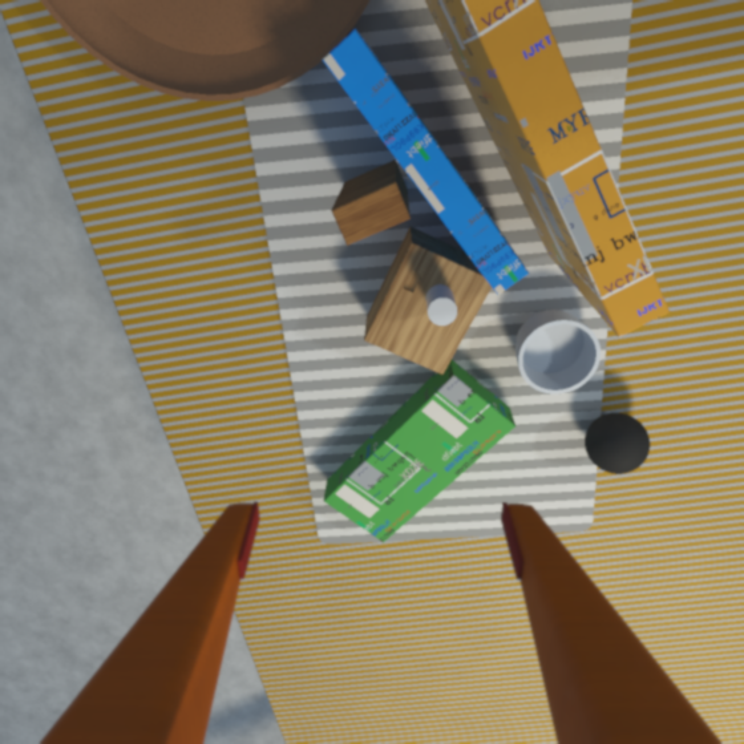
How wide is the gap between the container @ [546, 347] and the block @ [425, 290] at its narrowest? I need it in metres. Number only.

0.05

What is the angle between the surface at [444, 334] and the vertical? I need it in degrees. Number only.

90

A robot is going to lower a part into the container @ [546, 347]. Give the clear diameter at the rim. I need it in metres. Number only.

0.06

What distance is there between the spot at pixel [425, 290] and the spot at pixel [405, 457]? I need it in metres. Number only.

0.17

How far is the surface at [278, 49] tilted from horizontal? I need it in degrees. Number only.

24

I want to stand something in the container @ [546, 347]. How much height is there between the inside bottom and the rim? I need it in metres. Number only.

0.03

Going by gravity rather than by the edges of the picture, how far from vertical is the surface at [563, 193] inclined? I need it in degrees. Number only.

90

